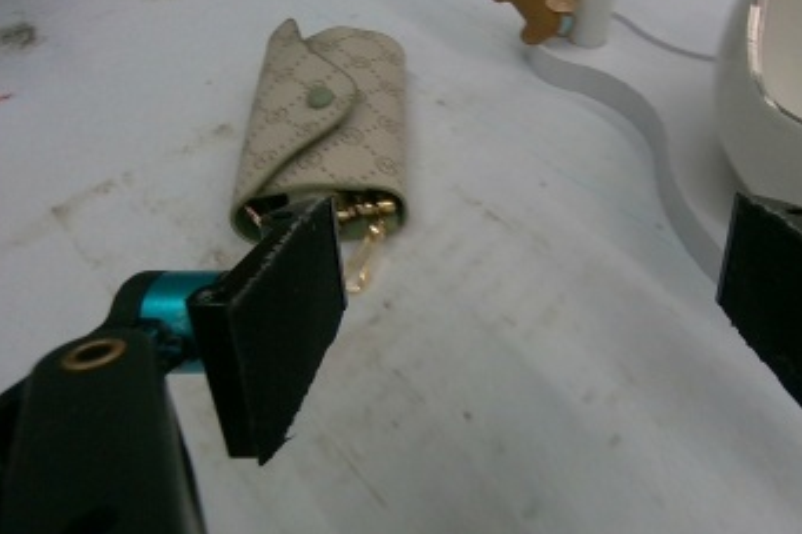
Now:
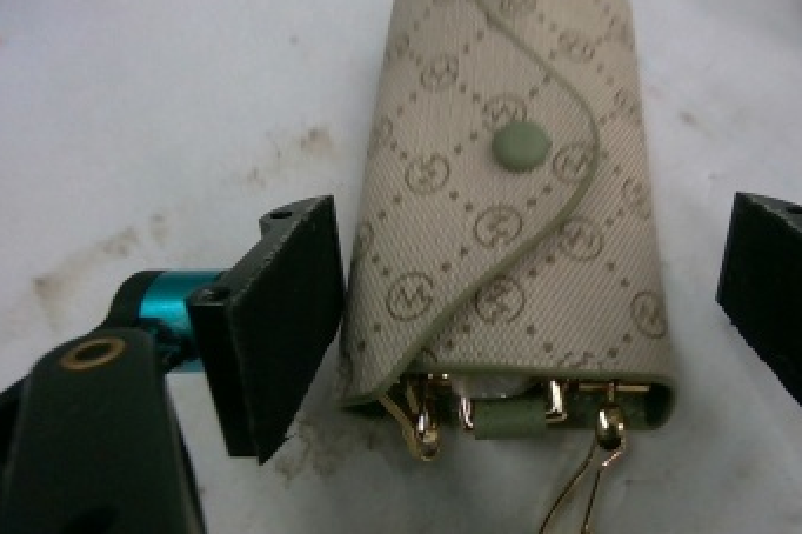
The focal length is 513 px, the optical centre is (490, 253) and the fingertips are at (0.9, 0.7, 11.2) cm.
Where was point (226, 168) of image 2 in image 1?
[168, 147]
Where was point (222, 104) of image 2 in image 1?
[164, 117]
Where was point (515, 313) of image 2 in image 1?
[316, 164]
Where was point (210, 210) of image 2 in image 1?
[159, 167]
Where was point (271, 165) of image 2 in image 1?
[196, 143]
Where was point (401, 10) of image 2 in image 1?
[267, 55]
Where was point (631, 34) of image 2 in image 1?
[400, 59]
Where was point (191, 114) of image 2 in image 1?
[145, 123]
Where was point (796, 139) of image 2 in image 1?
[499, 107]
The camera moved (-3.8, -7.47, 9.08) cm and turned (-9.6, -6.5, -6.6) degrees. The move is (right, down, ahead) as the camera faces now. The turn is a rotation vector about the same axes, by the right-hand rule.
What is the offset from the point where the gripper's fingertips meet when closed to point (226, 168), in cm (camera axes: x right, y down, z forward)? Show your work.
In image 1: (168, 147)
Lens distortion: small
With the camera's turn undone = (168, 147) rotated by (9.6, 6.5, 6.6) degrees = (248, 29)
Parallax in y = 29 − 168 = -139 px
Pixels from centre = 29 − 253 = -224 px
Depth = (focal length × move down − pixels from centre × move ahead) / parallax = (513 × (-7.47) − (-224) × 9.08) / (-139) = (-3832.11 − (-2033.92)) / (-139) = -1798.19 / (-139) = 12.9 cm
Right of the camera = (x − centre x) × depth / focal length = (226 − 490) × 12.9 / 513 = -6.6 cm
Down from the camera = (y − centre y) × depth / focal length = (168 − 253) × 12.9 / 513 = -2.1 cm
From the fingertips = (right, down, depth) − fingertips = (-6.6, -2.1, 12.9) − (0.9, 0.7, 11.2) = (-7.5, -2.8, 1.7) cm
Would the fingertips close on that exact spot? no
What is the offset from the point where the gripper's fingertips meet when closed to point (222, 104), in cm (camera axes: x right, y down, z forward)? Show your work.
In image 1: (164, 117)
Lens distortion: small
With the camera's turn undone = (164, 117) rotated by (9.6, 6.5, 6.6) degrees = (245, -3)
Parallax in y = -3 − 104 = -107 px
Pixels from centre = -3 − 253 = -256 px
Depth = (focal length × move down − pixels from centre × move ahead) / parallax = (513 × (-7.47) − (-256) × 9.08) / (-107) = (-3832.11 − (-2324.48)) / (-107) = -1507.63 / (-107) = 14.1 cm
Right of the camera = (x − centre x) × depth / focal length = (222 − 490) × 14.1 / 513 = -7.4 cm
Down from the camera = (y − centre y) × depth / focal length = (104 − 253) × 14.1 / 513 = -4.1 cm
From the fingertips = (right, down, depth) − fingertips = (-7.4, -4.1, 14.1) − (0.9, 0.7, 11.2) = (-8.3, -4.8, 2.9) cm
Would the fingertips close on that exact spot? no
